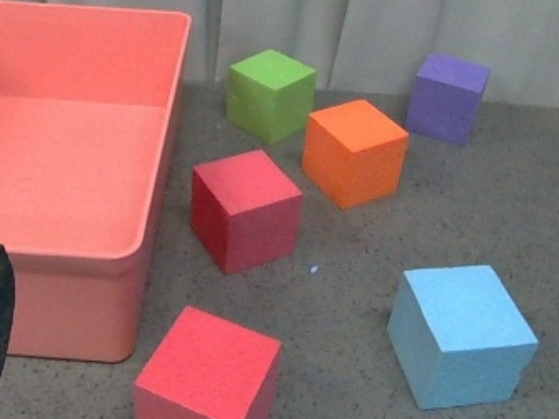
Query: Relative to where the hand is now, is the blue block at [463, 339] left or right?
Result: right
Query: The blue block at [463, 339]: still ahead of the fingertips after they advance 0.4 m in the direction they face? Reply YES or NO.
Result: NO
